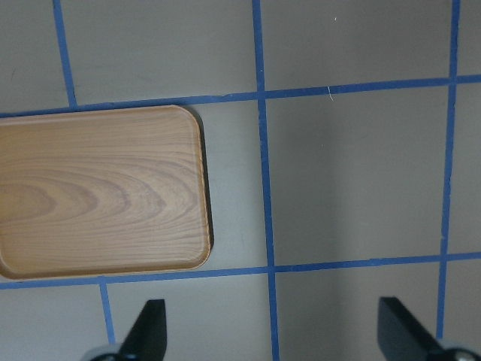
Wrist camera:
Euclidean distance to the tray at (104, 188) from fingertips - 37.0 centimetres
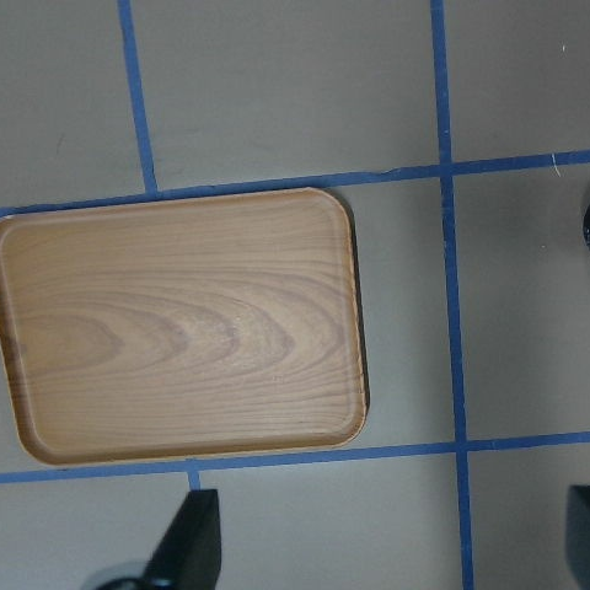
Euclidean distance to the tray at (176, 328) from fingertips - 36.8 centimetres
